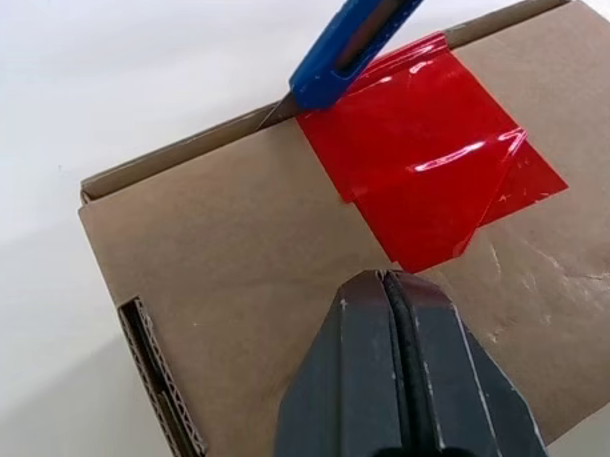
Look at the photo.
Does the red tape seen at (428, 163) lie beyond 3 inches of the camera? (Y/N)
Y
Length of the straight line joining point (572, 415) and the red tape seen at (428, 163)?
~2.5 inches
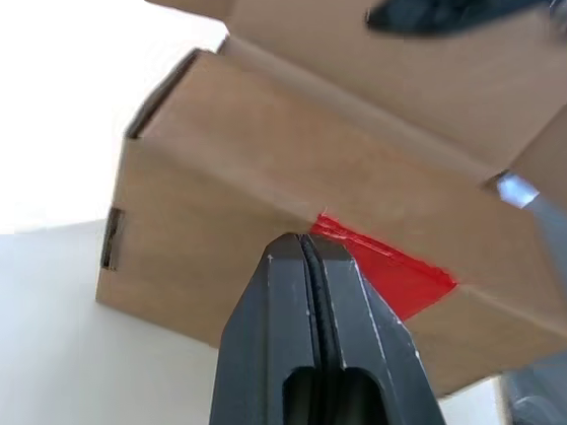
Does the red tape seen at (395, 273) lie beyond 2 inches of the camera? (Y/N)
Y
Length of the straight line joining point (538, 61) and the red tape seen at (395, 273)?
~4.6 inches
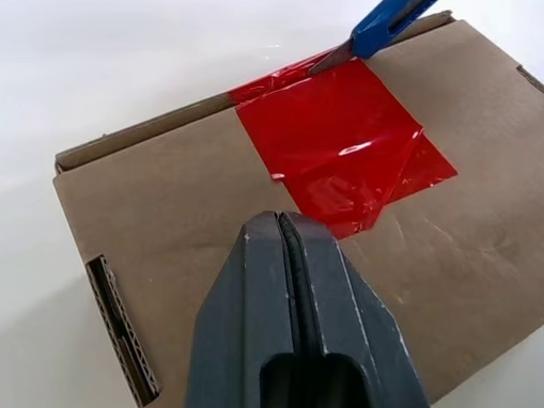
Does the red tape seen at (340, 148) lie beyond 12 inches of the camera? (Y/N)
N
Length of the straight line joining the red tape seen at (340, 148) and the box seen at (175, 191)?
~2.0 inches
